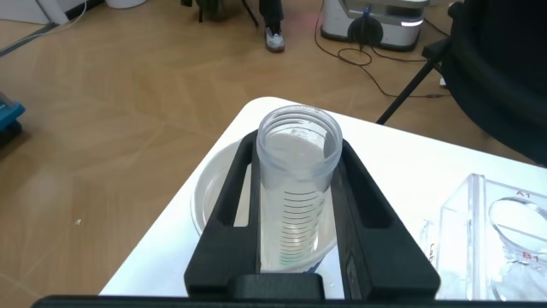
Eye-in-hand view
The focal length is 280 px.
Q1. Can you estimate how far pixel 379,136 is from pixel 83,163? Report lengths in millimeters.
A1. It's about 1321 mm.

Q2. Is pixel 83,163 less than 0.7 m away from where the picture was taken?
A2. no

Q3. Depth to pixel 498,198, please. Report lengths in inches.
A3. Somewhere near 5.7 in.

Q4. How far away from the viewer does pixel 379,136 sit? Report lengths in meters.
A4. The depth is 0.266 m.

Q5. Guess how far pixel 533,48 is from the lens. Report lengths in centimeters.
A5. Depth: 54.5 cm.

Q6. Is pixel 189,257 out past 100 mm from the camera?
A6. yes

